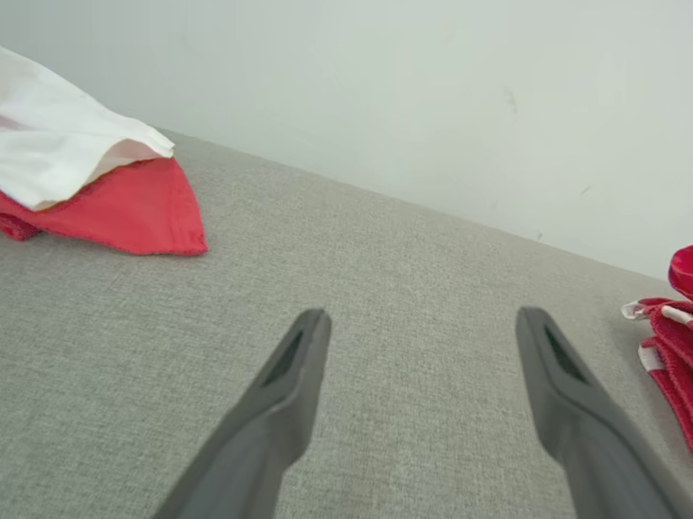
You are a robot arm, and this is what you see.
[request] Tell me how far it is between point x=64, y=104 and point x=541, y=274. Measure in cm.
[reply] 33.1
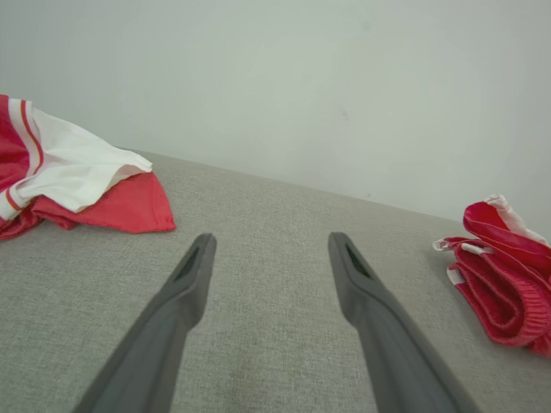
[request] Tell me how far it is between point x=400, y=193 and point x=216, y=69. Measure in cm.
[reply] 52.2
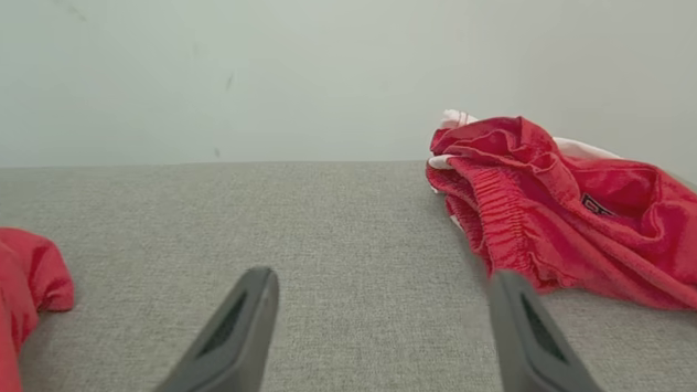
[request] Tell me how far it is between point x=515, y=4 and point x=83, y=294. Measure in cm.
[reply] 52.5
